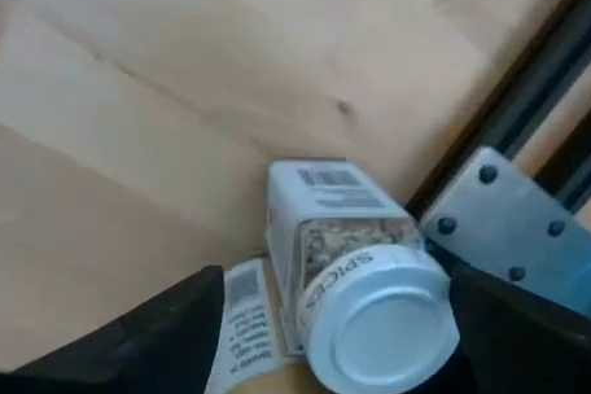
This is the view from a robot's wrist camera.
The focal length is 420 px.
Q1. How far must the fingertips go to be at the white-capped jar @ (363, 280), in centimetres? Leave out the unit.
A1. 0.7

